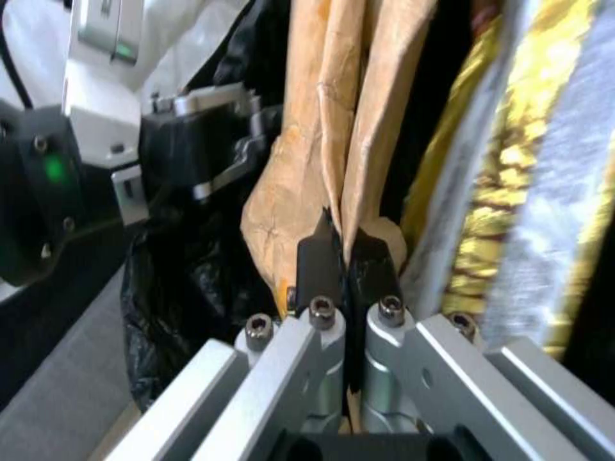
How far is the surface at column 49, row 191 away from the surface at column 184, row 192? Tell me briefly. About 6.2 centimeters.
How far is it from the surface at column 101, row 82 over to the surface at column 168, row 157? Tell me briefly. Roughly 4.2 centimeters in a straight line.
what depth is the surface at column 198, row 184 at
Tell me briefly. 17.9 centimeters.
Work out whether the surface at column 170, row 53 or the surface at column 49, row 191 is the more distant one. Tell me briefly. The surface at column 170, row 53 is the more distant one.
